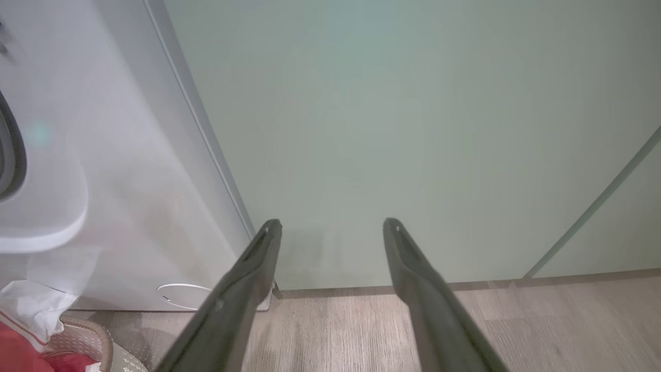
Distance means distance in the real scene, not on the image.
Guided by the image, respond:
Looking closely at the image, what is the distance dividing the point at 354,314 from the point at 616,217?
434 millimetres

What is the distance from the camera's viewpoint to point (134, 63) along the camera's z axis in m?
0.17

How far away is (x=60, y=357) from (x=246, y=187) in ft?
1.59

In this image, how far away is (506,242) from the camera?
0.36 m

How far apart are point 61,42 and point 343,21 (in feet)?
0.61

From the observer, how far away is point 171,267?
360mm

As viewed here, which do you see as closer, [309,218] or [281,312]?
[309,218]

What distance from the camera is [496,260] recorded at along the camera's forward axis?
395mm

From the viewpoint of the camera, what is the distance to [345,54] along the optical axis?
0.18 metres

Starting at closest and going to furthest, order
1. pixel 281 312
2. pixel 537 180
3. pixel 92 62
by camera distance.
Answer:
1. pixel 92 62
2. pixel 537 180
3. pixel 281 312

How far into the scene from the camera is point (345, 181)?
266 millimetres

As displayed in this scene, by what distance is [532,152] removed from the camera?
0.25 m

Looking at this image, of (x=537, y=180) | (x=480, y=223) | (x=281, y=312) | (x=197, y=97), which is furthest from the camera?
(x=281, y=312)

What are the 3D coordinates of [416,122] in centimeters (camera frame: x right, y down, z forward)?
(7.4, -7.4, 22.0)

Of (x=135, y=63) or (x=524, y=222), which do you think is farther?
(x=524, y=222)

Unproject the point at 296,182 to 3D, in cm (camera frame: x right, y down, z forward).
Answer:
(-3.7, -2.7, 26.5)

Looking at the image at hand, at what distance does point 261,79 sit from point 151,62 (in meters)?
0.08

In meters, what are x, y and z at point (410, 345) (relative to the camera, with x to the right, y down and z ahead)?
(0.146, 0.256, 0.465)

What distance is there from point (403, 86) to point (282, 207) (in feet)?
0.58

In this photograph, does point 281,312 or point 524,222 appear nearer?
point 524,222

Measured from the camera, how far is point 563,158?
25.5cm

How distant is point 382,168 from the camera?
255 mm

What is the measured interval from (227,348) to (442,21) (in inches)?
8.52
